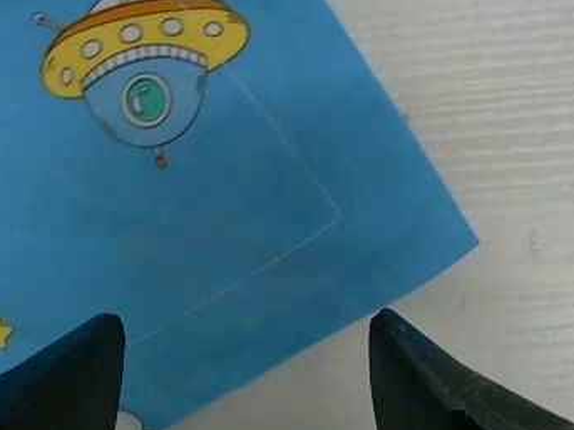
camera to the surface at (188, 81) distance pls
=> 172 millimetres
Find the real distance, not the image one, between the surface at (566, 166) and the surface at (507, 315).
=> 43 millimetres
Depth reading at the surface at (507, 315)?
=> 180 millimetres
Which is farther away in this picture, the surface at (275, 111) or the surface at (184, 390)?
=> The surface at (184, 390)
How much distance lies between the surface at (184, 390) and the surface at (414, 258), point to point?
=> 80 millimetres
